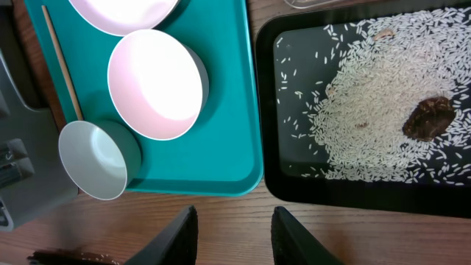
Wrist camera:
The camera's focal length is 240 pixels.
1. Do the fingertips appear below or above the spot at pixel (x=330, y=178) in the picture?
below
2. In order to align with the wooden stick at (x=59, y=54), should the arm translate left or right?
left
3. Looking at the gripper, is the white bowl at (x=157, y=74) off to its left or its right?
left
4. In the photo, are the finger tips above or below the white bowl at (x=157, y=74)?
below
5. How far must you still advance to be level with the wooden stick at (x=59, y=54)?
28.7cm
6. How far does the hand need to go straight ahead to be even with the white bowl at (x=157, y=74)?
22.5cm
